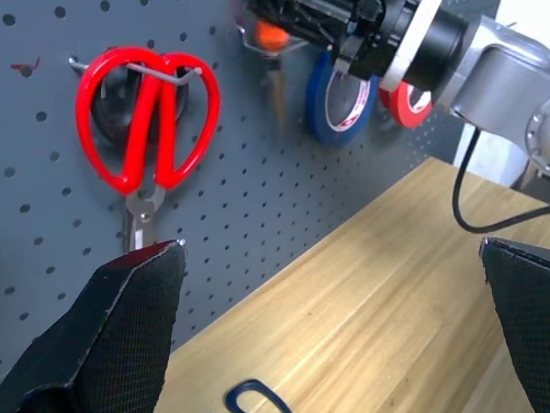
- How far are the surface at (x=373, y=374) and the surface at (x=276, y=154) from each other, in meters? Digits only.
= 0.217
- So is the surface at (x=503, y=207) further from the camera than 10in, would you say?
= Yes
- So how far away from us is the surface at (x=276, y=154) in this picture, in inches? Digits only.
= 15.5
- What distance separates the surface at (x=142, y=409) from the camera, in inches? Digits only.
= 3.0
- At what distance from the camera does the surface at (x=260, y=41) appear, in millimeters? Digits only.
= 296
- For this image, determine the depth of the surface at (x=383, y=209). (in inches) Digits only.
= 23.0
